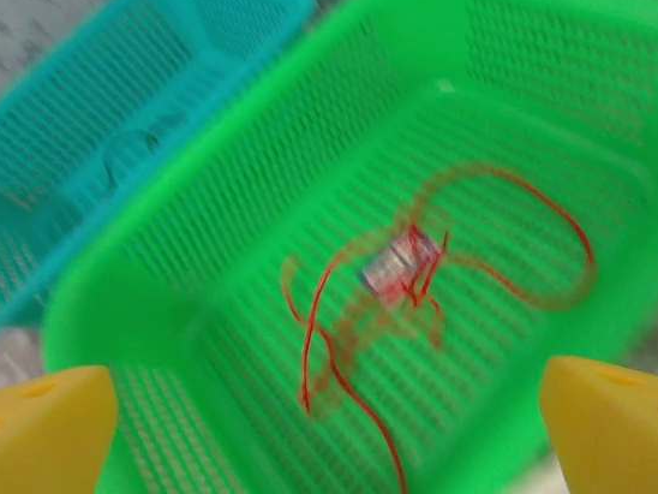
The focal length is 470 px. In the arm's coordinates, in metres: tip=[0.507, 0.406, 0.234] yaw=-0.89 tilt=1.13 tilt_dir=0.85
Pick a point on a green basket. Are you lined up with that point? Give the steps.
Green basket: pixel (556, 79)
Going straight down, the gripper lands at: (458, 493)
Offset right in the picture: about 0.113 m
Offset up in the picture: about 0.220 m
Picture right, in the arm's axes = (cos(yaw), sin(yaw)) = (cos(-0.89), sin(-0.89)) = (0.629, -0.777)
Picture up, in the arm's axes = (-sin(yaw), cos(yaw)) = (0.777, 0.629)
Move = offset right * picture right + offset up * picture up = 0.113 * (0.629, -0.777) + 0.220 * (0.777, 0.629) = (0.242, 0.051) m
Target = tip + move = (0.507, 0.406) + (0.242, 0.051) = (0.749, 0.457) m
Distance to move = sqrt(0.242^2 + 0.051^2) = 0.247 m
Lined up (within 0.02 m)? 0.247 >= 0.02, so no
